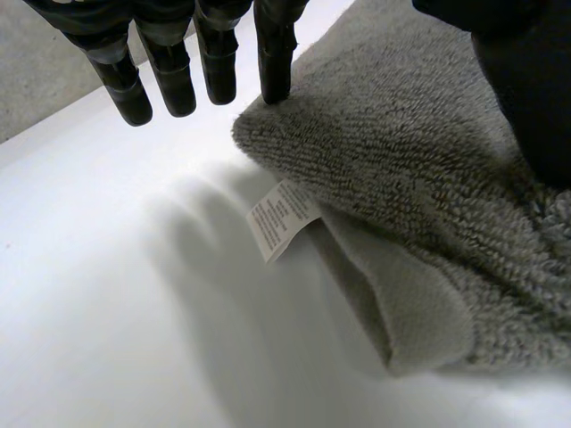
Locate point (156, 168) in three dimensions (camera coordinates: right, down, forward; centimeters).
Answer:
(-10.5, -4.0, 28.3)

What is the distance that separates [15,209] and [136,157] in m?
0.125

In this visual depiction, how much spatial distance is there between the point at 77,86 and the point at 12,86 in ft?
0.278

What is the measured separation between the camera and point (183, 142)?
0.988 feet

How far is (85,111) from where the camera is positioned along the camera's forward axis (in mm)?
494

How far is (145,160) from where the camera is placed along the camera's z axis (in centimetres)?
30.1

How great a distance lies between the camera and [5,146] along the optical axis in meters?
0.507

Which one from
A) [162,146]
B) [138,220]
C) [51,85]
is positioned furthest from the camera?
[51,85]

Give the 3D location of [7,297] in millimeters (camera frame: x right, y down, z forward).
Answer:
(-180, 52, 225)

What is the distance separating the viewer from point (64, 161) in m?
0.370

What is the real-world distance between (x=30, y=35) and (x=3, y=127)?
0.143 metres

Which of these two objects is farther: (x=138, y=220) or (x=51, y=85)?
(x=51, y=85)

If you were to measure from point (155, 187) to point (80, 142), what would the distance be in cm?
20.7

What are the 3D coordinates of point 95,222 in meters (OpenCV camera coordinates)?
(-0.139, 0.004, 0.254)

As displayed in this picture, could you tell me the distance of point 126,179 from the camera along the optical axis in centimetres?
28.7

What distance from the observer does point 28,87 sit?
530 millimetres

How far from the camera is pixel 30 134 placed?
1.688ft

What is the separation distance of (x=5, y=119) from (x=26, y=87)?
0.190 ft

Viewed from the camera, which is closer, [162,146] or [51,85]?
[162,146]

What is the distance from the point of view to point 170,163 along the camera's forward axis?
11.02 inches

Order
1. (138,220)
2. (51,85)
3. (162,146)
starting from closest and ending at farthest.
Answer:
(138,220)
(162,146)
(51,85)

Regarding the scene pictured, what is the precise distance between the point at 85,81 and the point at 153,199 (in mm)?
451
